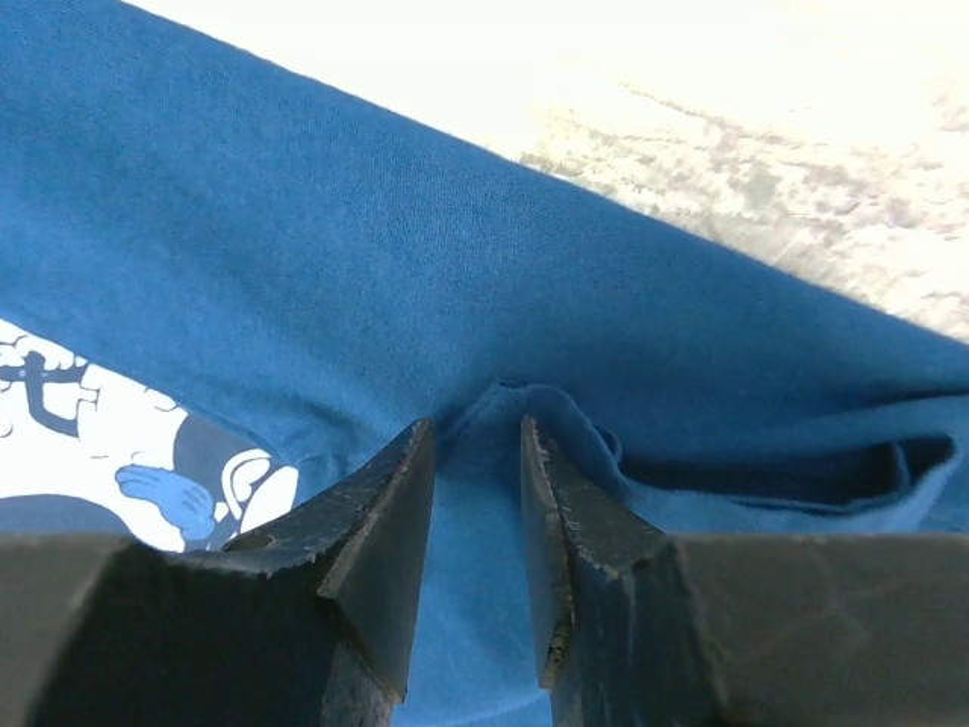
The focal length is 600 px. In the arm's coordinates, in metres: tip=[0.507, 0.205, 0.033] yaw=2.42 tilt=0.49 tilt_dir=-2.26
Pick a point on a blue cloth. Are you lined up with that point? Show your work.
Blue cloth: at (327, 273)
Going straight down, the gripper lands at: (475, 431)
Gap right in the picture ~ -0.034 m
Gap up in the picture ~ 0.039 m
Picture right, in the arm's axes = (cos(yaw), sin(yaw)) = (cos(2.42), sin(2.42)) = (-0.751, 0.661)
Picture up, in the arm's axes = (-sin(yaw), cos(yaw)) = (-0.661, -0.751)
Move = gap right * picture right + gap up * picture up = -0.034 * (-0.751, 0.661) + 0.039 * (-0.661, -0.751) = (0.000, -0.052) m
Target = tip + move = (0.507, 0.205) + (0.000, -0.052) = (0.507, 0.153) m
Distance to move = sqrt(0.000**2 + (-0.052)**2) = 0.052 m
Lined up (within 0.02 m)? 0.052 >= 0.02, so no
